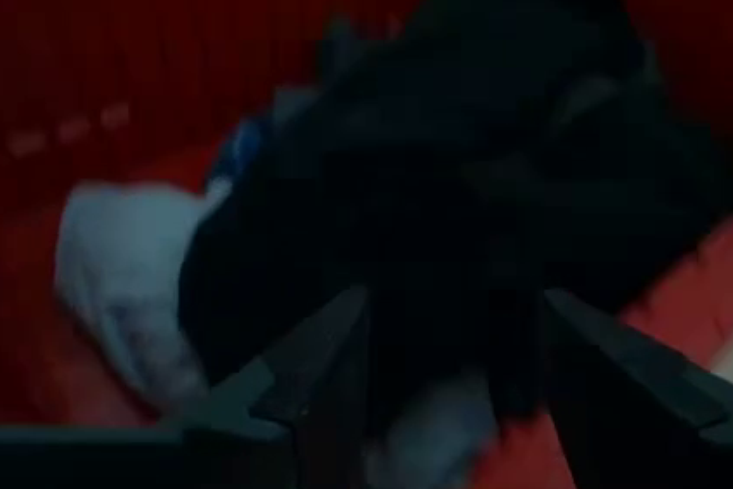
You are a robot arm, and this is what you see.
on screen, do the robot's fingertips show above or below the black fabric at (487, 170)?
below
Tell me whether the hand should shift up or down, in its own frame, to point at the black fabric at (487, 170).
down
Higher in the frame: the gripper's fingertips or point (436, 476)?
the gripper's fingertips
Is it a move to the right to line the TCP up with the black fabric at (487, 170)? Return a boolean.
true
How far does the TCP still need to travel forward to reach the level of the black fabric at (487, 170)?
~22 cm
